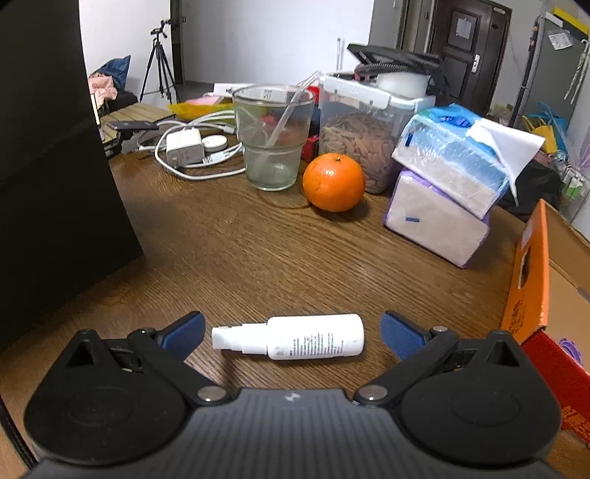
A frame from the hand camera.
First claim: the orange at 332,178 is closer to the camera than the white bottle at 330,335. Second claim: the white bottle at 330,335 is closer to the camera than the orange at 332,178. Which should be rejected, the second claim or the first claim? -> the first claim
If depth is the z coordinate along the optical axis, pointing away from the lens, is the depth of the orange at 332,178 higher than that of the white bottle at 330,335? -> yes
